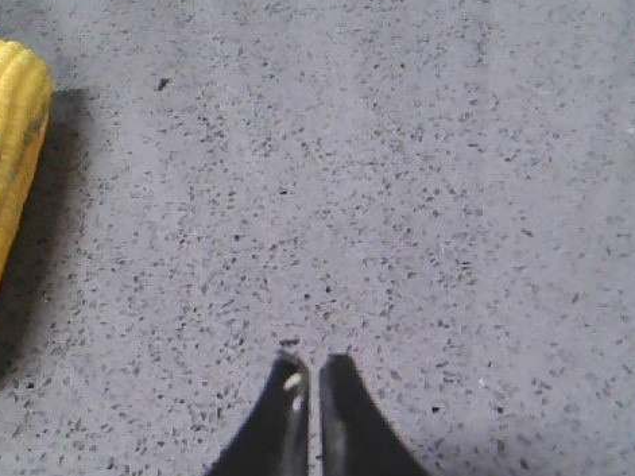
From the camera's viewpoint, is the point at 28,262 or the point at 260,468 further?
the point at 28,262

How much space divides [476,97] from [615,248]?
9.1cm

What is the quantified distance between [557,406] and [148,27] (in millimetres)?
277

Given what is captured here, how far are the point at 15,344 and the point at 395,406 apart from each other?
0.133 metres

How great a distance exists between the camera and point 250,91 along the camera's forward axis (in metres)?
0.303

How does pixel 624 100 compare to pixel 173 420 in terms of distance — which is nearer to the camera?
pixel 173 420

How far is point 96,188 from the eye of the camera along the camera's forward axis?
0.904ft

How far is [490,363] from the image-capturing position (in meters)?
0.202

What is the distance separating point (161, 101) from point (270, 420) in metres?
0.244

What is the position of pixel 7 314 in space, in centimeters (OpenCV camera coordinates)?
(-11.2, 2.8, 24.0)

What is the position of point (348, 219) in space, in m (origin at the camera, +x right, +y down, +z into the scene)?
(0.012, -0.007, 0.246)

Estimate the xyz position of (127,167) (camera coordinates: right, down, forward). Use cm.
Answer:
(-8.1, -3.0, 28.1)

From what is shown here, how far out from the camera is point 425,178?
253mm

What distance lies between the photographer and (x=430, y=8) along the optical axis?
327mm

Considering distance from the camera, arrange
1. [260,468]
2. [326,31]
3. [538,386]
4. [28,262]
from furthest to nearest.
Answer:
[326,31], [28,262], [538,386], [260,468]

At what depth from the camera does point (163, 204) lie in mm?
264

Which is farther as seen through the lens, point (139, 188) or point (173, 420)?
point (139, 188)

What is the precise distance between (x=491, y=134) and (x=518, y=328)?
0.090 m

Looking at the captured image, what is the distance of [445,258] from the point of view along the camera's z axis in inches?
9.00

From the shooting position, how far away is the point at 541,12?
0.312m

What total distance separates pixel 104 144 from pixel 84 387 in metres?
0.120

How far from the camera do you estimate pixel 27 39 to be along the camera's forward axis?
0.360m

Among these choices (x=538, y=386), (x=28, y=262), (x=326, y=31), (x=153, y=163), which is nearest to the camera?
(x=538, y=386)
